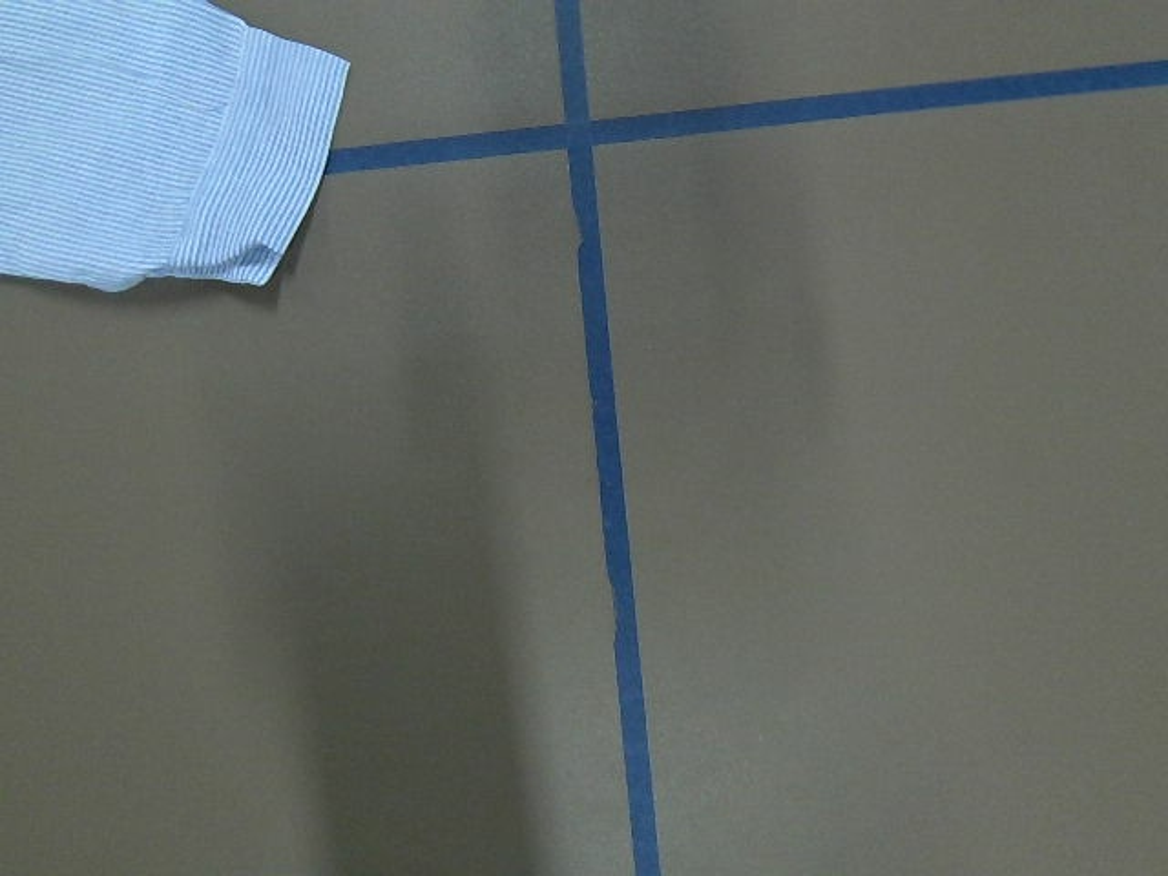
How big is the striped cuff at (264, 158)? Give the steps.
Actual span ≈ 10.2 cm
Opposite edges: (225, 280), (302, 44)
Span in the image = √((302 - 225)² + (280 - 44)²) = 248 px
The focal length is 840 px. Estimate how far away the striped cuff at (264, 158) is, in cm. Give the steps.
Depth = focal length · actual span / span in the image = 840 · 10.2 / 248 = 34.5 cm
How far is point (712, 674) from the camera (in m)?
0.340
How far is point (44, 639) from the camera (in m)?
0.345
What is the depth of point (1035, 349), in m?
0.340
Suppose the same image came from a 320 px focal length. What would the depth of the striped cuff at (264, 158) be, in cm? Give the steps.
Depth = focal length · actual span / span in the image = 320 · 10.2 / 248 = 13.2 cm
